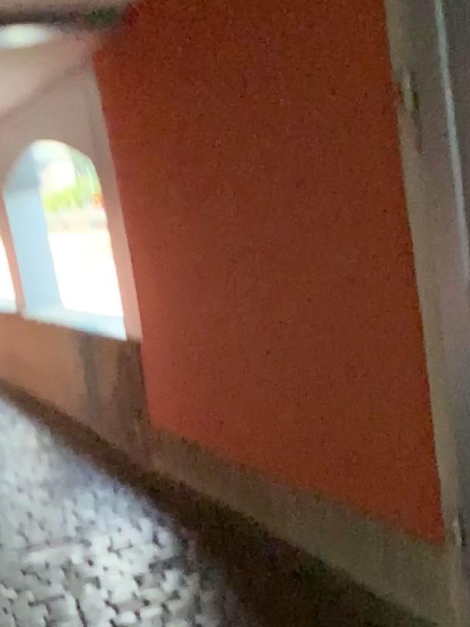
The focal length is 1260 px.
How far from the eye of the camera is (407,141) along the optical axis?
332cm

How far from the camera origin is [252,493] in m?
4.94

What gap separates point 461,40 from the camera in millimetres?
3019

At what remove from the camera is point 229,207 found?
4699mm

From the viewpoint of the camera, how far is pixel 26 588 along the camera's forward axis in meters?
4.51

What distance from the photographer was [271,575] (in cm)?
429

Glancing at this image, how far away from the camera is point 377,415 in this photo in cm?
379

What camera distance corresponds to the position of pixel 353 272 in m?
3.80
